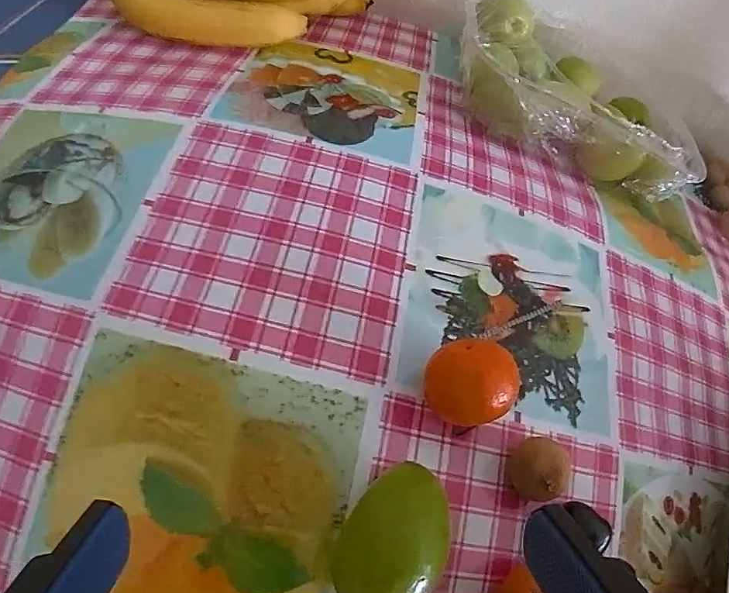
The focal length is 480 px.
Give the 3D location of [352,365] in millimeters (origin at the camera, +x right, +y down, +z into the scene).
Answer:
(-5, 28, 191)

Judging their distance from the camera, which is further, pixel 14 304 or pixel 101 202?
pixel 101 202

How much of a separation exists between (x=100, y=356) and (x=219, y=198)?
94mm

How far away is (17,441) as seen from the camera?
0.460ft

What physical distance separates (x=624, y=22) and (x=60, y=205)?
0.44m

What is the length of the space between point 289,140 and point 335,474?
17.2 centimetres

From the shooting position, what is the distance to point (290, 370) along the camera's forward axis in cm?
18.3

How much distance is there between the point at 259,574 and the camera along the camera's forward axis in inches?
5.57

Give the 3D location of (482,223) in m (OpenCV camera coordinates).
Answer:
(0.063, -0.040, 0.248)

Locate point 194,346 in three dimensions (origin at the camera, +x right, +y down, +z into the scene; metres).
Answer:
(-0.067, 0.019, 0.178)

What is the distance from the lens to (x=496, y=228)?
24.9 cm

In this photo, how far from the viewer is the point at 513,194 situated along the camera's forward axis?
0.27 meters

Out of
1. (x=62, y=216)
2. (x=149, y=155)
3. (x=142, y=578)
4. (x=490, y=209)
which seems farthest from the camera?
(x=490, y=209)

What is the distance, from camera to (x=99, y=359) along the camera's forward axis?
16.5 cm

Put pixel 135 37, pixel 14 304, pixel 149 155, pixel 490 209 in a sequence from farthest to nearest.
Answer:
1. pixel 135 37
2. pixel 490 209
3. pixel 149 155
4. pixel 14 304

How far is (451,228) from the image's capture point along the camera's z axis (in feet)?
0.79

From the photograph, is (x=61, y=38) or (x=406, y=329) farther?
(x=61, y=38)

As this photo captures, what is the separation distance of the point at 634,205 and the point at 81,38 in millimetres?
424

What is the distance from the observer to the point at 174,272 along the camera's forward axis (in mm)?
193

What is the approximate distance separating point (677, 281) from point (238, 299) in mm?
279

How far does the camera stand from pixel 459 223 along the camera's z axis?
0.24 metres

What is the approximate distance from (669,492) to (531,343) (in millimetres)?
113

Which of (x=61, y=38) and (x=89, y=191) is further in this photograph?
(x=61, y=38)
